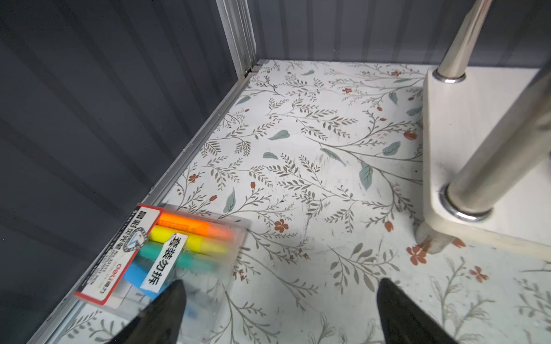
What depth would a depth sensor at the camera report for pixel 61,77, in cm? A rough figure will do.
~23 centimetres.
What distance is pixel 423,288 from the camera at, in cm? A rough figure will do.
~17 centimetres.
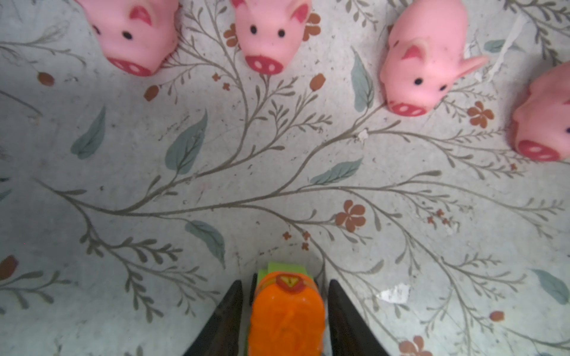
What depth would a depth sensor at the camera report for pixel 188,77, in cm? A rough figure will do.
~10 centimetres.
What distance is pixel 55,101 from the camera at, in cm? A rough figure will do.
~10 centimetres.
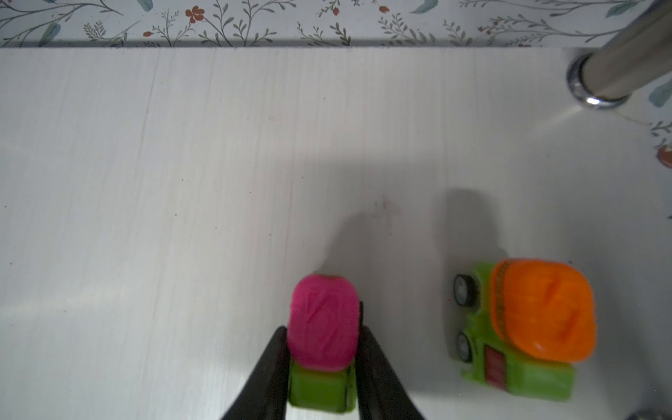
What depth would a depth sensor at the camera report for pixel 387,202, in cm? A rough figure will do.
~12 centimetres.
What distance is pixel 214,318 from the camera at, in cm? A rough figure will do.
~11 centimetres.
